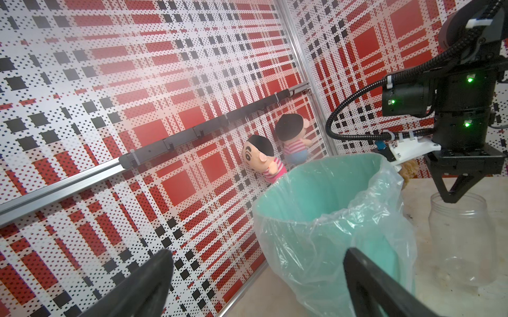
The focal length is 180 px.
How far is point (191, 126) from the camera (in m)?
0.52
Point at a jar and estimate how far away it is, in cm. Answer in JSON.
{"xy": [463, 230], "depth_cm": 29.8}
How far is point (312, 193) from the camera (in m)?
0.45
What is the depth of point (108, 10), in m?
0.43
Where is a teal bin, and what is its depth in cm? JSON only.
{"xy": [299, 225], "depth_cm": 24.1}
